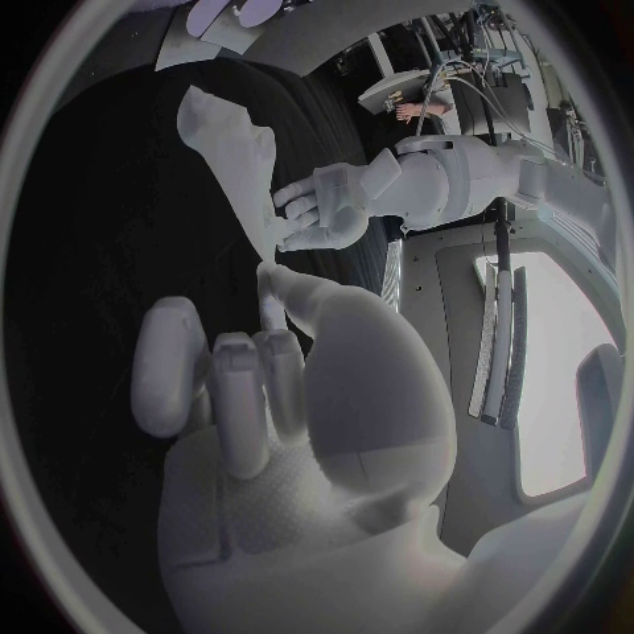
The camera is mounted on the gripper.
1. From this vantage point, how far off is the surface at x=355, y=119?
6 feet, roughly.
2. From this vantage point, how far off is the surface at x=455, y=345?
5 feet, roughly.
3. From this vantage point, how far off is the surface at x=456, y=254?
6 feet, roughly.
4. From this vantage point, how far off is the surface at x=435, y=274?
6 feet, roughly.
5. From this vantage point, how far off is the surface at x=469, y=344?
4 feet, roughly.
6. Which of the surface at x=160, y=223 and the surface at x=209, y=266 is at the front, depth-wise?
That would be the surface at x=160, y=223.
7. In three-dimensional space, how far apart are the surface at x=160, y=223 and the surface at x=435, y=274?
8 feet or so.
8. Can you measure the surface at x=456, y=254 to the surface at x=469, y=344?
It's about 4 feet.
